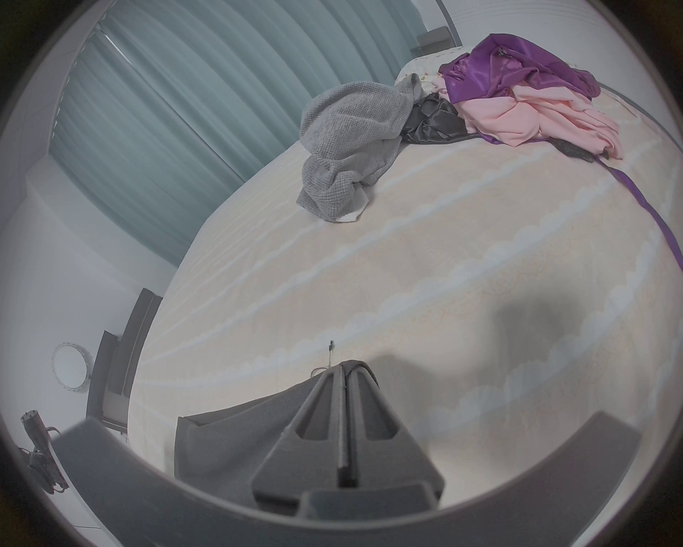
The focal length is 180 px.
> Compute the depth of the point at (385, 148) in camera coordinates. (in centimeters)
about 22.8 cm
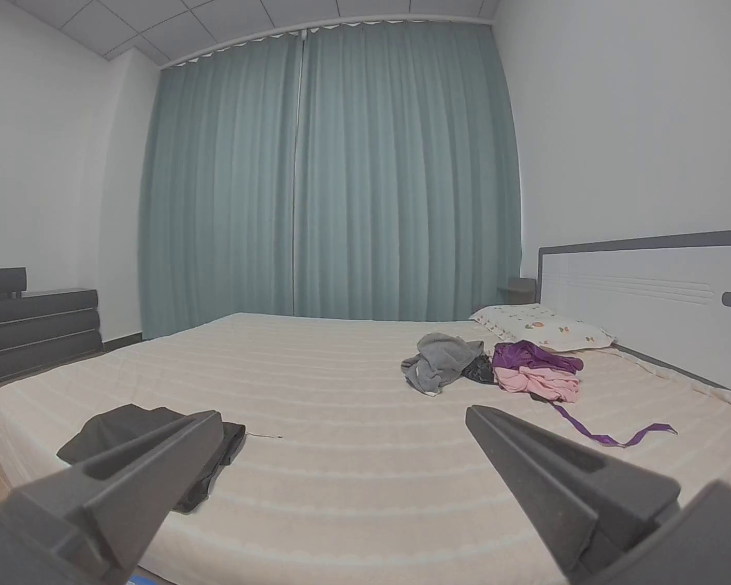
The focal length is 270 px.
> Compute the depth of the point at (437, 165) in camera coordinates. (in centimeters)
about 180.3 cm
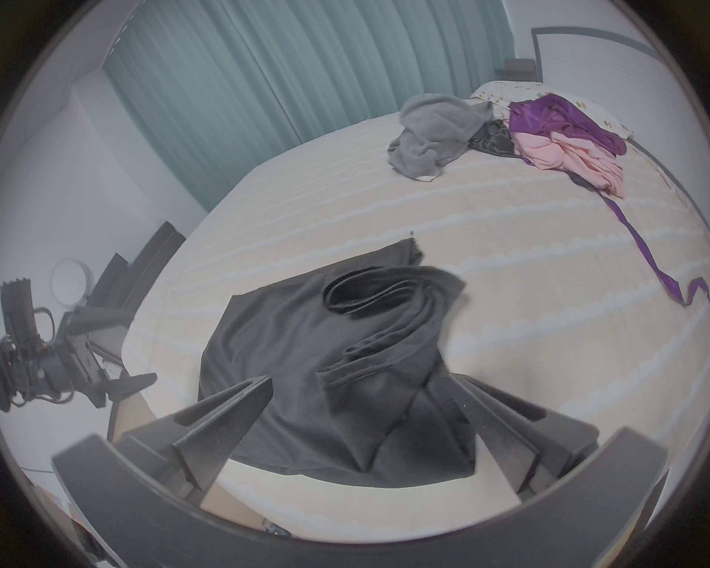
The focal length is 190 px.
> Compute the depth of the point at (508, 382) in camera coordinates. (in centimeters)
about 11.2 cm
